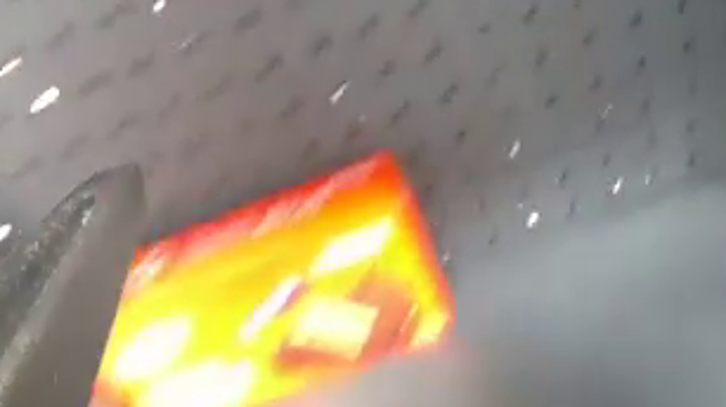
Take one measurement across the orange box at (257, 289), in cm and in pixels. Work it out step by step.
Physical size ≈ 8.9 cm
Endpoints: (229, 216), (296, 390)
Size in the image = √((296 − 229)² + (390 − 216)²) = 186 px
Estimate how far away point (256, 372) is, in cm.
35.7
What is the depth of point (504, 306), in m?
0.402
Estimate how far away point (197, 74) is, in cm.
30.4
